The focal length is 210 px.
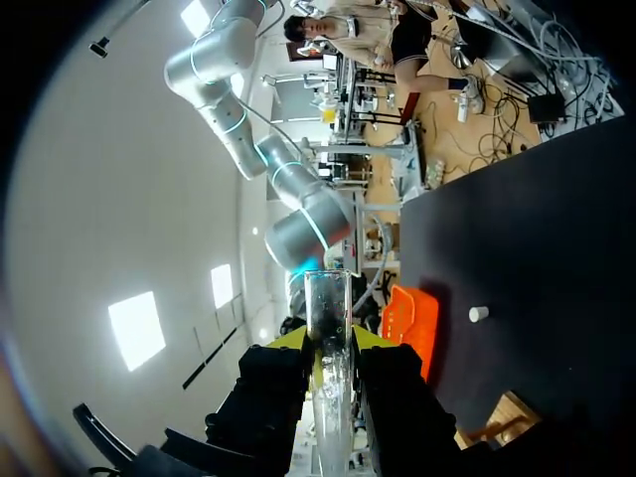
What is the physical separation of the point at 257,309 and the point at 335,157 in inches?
153.57

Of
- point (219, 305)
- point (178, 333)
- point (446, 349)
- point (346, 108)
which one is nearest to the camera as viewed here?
point (446, 349)

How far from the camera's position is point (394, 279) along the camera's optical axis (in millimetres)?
2932

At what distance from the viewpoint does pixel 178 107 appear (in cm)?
152.8

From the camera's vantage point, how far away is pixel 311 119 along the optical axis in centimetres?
503.2

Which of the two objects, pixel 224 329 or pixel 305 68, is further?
pixel 305 68

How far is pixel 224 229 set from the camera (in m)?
3.140

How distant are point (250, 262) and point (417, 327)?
4.096 m

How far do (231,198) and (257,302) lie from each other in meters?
2.292

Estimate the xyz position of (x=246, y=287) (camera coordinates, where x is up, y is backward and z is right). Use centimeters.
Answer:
(-74.2, -378.8, -156.8)

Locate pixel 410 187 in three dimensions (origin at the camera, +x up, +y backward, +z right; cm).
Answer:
(63.8, -200.5, 84.7)

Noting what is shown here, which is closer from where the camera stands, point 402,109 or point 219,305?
point 402,109

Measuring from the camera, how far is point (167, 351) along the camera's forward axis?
149.3 cm

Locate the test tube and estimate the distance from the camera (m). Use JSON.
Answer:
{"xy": [328, 307], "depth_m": 0.132}

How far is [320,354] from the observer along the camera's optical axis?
134 mm

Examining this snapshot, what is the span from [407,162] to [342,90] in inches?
72.56

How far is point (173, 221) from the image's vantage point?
1.831 meters

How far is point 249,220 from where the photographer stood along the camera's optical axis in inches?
161.16
